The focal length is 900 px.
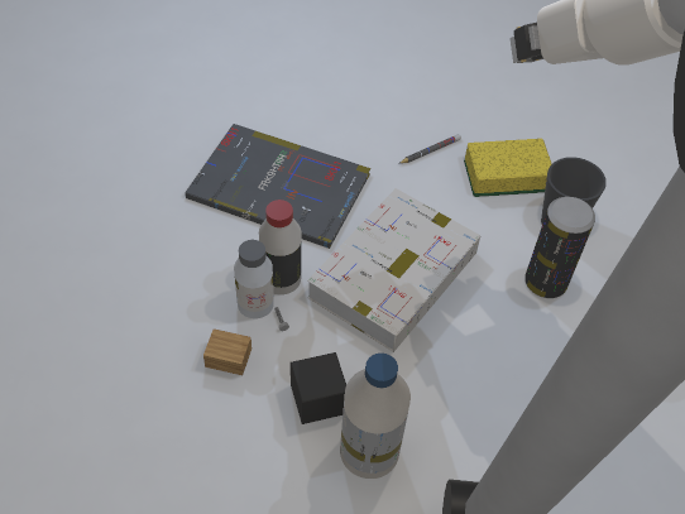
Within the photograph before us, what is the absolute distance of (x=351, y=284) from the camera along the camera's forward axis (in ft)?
3.466

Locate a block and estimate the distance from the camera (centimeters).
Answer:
(228, 351), 100.4 centimeters

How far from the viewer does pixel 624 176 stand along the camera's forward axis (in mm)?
1230

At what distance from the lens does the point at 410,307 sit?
1.040 m

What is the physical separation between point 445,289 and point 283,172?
27.1cm

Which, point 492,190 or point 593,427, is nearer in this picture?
point 593,427

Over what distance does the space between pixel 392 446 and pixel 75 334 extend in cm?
40.2

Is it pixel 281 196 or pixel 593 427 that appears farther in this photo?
pixel 281 196

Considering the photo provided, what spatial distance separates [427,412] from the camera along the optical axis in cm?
99.7

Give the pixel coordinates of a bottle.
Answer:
(282, 245)

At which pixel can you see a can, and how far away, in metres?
[559, 246], 1.018 metres

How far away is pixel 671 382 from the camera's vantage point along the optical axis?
1.355 feet

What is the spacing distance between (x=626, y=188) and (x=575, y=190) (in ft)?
0.330

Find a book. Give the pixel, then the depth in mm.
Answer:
(279,173), 1193 mm

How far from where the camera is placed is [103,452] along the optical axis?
951mm

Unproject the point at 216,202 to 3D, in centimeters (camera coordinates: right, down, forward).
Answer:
(-16.2, -7.0, 115.8)

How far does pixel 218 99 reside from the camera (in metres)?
1.292

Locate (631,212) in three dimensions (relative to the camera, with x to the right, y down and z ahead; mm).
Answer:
(379, -58, 1190)

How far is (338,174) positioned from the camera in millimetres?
1196

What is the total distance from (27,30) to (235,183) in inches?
18.12
